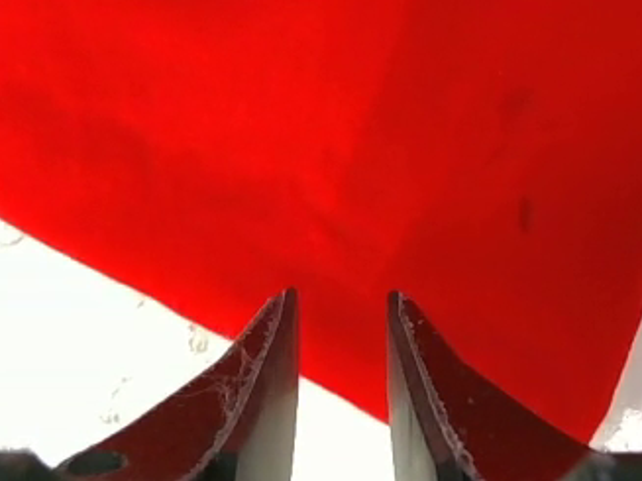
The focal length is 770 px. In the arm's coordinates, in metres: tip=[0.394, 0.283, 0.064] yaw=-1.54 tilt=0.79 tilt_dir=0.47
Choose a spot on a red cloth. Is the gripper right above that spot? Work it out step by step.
Red cloth: pixel (346, 18)
Spot straight below the gripper: (403, 270)
Gap right in the picture: about -0.014 m
Gap up in the picture: about 0.058 m
Picture right, in the arm's axes = (cos(yaw), sin(yaw)) = (cos(-1.54), sin(-1.54)) = (0.031, -1.000)
Picture up, in the arm's axes = (-sin(yaw), cos(yaw)) = (1.000, 0.031)
Move = gap right * picture right + gap up * picture up = -0.014 * (0.031, -1.000) + 0.058 * (1.000, 0.031) = (0.058, 0.016) m
Goal = tip + move = (0.394, 0.283) + (0.058, 0.016) = (0.452, 0.299) m
Length of the move = sqrt(0.058^2 + 0.016^2) = 0.060 m
Lined up (within 0.02 m)? 0.060 >= 0.02, so no
